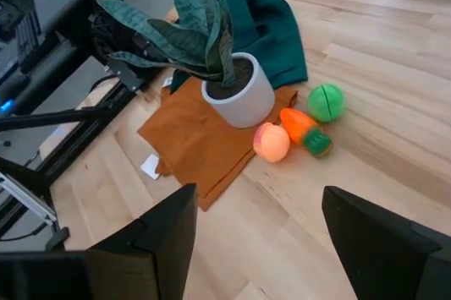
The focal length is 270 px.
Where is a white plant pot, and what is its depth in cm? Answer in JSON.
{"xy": [238, 90], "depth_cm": 39.6}
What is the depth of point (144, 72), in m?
0.64
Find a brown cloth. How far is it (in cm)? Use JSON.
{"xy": [200, 144], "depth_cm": 46.5}
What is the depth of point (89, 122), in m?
0.65
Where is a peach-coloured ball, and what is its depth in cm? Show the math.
Location: (271, 141)
Edges: (254, 133), (287, 150)
Size in the image = √((287 - 254)² + (150 - 133)²) = 37 px
True size ≈ 5.0 cm
Depth = focal length × true size / size in the image = 270 × 5.0 / 37 = 36.5 cm
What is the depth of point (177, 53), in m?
0.35
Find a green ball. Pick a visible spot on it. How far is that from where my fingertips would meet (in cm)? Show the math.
Where the fingertips would meet: pixel (257, 196), depth ≈ 10.9 cm
Green ball: pixel (326, 101), depth ≈ 35.3 cm
Ahead = object depth - fingertip depth = 35.3 - 10.9 = 24.4 cm
Right of the fingertips ≈ 11.2 cm
Down from the fingertips ≈ -8.1 cm
Straight-line distance = √(ahead² + right² + down²) = √(24.4² + 11.2² + (-8.1)²) = 28.0 cm
